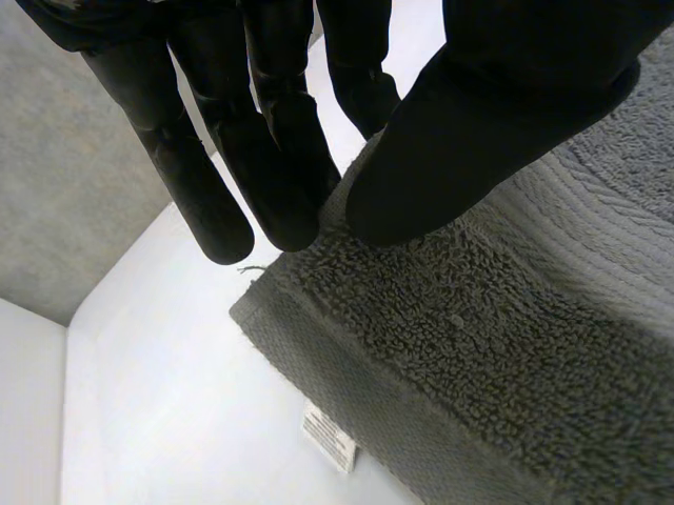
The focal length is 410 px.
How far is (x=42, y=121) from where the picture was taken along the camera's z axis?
1.835 feet

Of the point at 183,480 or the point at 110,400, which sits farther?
the point at 110,400

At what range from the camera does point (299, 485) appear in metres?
0.236

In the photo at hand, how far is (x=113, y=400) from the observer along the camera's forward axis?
1.415 ft

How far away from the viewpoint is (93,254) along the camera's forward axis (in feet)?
2.144

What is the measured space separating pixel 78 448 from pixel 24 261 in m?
0.335

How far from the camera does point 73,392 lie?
50.4 centimetres

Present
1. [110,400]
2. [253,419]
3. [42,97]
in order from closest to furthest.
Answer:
[253,419] < [110,400] < [42,97]

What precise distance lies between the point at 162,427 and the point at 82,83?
487 mm

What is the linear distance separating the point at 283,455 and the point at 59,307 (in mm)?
576

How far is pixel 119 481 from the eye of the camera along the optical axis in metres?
0.346

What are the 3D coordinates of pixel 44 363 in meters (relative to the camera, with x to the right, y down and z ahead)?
(-0.389, 0.143, 0.543)

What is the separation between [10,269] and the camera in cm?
60.4

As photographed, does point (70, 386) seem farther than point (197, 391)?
Yes

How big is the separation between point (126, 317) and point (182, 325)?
155 millimetres

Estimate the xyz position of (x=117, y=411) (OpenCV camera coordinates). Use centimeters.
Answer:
(-22.1, 15.7, 41.1)

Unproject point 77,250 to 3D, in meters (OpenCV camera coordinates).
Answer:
(-0.407, -0.008, 0.640)

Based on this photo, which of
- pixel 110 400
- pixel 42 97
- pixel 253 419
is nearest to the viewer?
pixel 253 419

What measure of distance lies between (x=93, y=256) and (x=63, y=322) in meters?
0.119

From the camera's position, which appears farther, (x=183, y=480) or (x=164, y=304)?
(x=164, y=304)

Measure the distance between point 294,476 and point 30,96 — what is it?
59.6cm

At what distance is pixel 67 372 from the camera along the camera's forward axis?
1.801ft

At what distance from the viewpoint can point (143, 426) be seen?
36.7cm
